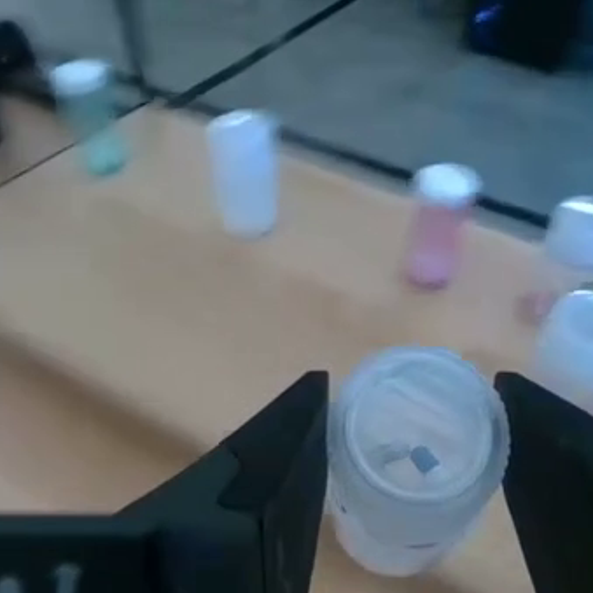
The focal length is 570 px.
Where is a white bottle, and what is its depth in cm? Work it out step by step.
Pixel: (242, 130)
Edges: (240, 110), (247, 236)
Size in pixels = √((247 - 240)² + (236 - 110)²) = 126 px
Actual size ≈ 6.8 cm
Distance from the camera = focal length · actual size / size in pixels = 570 · 6.8 / 126 = 30.8 cm
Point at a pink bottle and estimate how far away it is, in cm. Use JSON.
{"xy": [446, 182], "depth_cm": 26.8}
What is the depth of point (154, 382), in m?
0.250
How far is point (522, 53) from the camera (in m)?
2.598
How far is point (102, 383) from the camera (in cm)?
25.0
